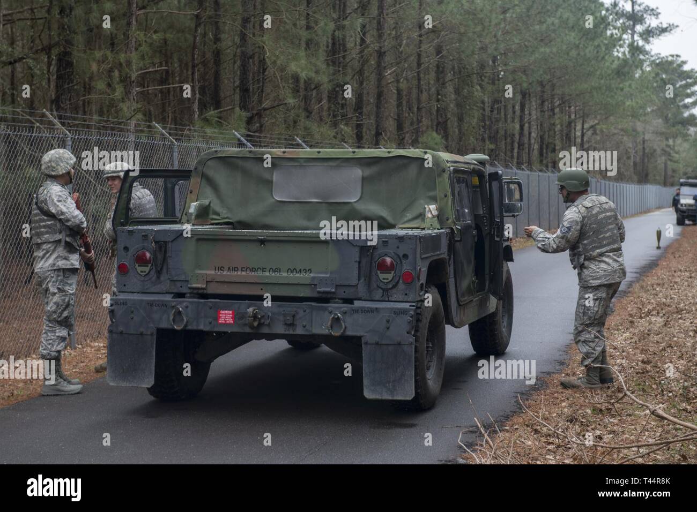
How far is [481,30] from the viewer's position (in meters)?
32.7

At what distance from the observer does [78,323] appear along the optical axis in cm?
1202

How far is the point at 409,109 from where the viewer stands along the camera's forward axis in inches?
1663

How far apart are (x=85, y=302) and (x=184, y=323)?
709 cm

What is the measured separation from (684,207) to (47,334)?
143 feet

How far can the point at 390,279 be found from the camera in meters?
6.81

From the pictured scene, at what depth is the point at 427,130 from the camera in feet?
133

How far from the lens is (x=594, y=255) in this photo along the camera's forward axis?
824 centimetres

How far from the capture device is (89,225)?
12289 mm

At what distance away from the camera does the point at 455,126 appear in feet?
151

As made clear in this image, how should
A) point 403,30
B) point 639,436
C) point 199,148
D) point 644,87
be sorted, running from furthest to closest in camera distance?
point 644,87 > point 403,30 > point 199,148 > point 639,436

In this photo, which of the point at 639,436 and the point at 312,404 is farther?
the point at 312,404

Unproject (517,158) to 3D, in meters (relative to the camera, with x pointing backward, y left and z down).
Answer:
(-53.66, -9.76, -5.64)

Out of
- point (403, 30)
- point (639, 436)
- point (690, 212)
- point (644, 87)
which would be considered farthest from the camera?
point (644, 87)

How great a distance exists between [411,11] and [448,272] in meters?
24.7

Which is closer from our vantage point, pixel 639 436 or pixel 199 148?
pixel 639 436

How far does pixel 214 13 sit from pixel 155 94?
4634 mm

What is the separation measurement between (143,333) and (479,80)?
36229 millimetres

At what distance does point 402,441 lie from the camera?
654cm

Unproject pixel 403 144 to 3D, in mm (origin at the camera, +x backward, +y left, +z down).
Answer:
(-34906, -2082, -4174)

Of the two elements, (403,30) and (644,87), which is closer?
(403,30)

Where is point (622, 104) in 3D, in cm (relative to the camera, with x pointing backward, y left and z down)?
(-5159, -1518, -840)

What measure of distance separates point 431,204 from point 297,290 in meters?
1.80
